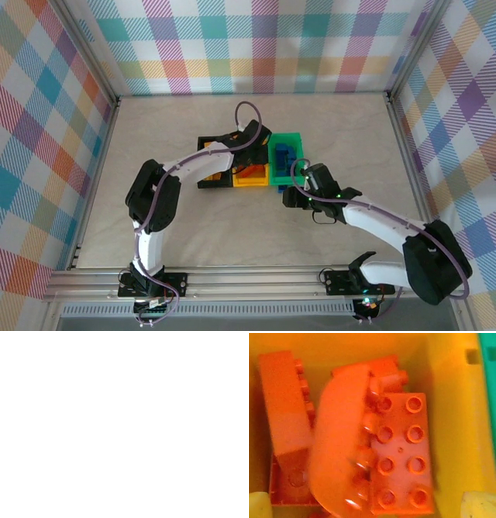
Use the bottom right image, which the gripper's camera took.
**Question:** Depth order question: does the surface at (291, 342) come after the surface at (348, 360) going away from the camera?
[A] Yes
[B] No
**Answer:** [B]

**Question:** What depth would a depth sensor at the camera report for the surface at (285, 508)?
[A] 31.1 cm
[B] 59.2 cm
[C] 16.4 cm
**Answer:** [C]

**Question:** how far away is the surface at (269, 393) from the camera in this shot
[A] 20.5 cm
[B] 13.1 cm
**Answer:** [B]

**Question:** Can you tell how far the surface at (427, 399) is from the camera?
[A] 31.0 cm
[B] 61.0 cm
[C] 15.7 cm
[D] 120.4 cm
**Answer:** [C]

**Question:** Who is nearer to the camera, the surface at (287, 402) or the surface at (424, 516)?
[A] the surface at (287, 402)
[B] the surface at (424, 516)
**Answer:** [A]

**Question:** Can you measure the surface at (291, 342) to the surface at (287, 402)?
[A] 12.0 cm
[B] 6.1 cm
[C] 3.1 cm
[D] 23.6 cm
**Answer:** [C]

